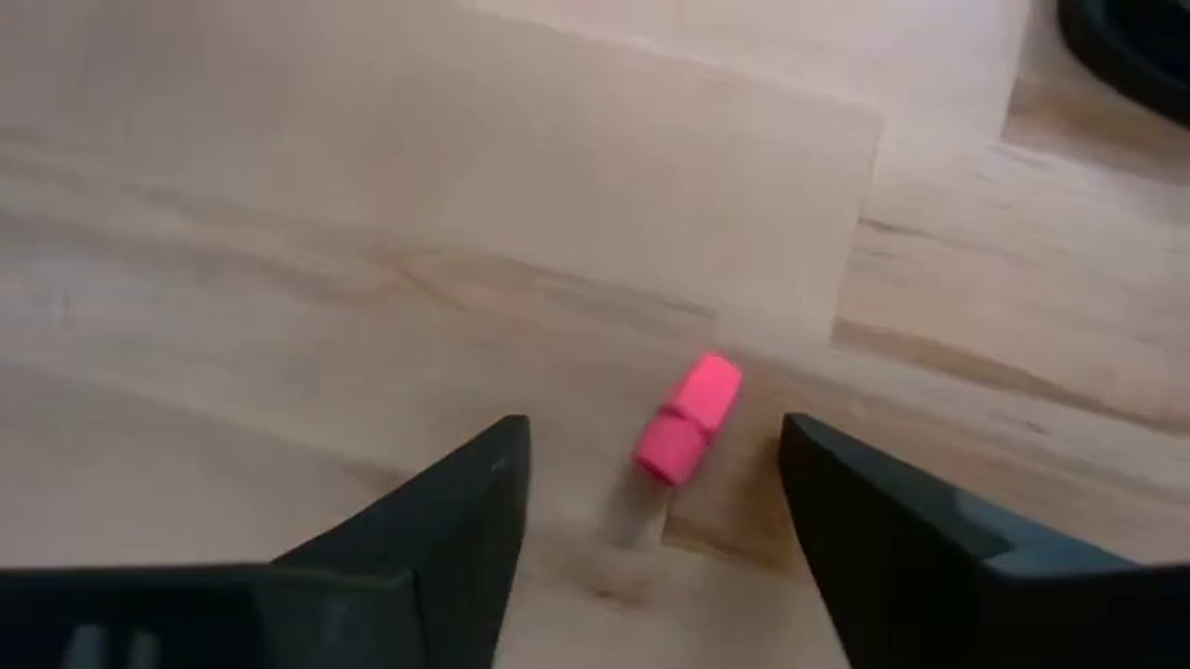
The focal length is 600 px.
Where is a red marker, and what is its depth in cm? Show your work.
Location: (688, 420)
Endpoints: (655, 474), (723, 359)
Span in the image = sqrt((723 - 655)^2 + (474 - 359)^2) = 134 px
True span ≈ 2.4 cm
Distance from the camera = focal length * true span / span in the image = 600 * 2.4 / 134 = 10.7 cm
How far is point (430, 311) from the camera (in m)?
0.11
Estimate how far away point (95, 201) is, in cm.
11.7
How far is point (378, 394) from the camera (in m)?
0.11
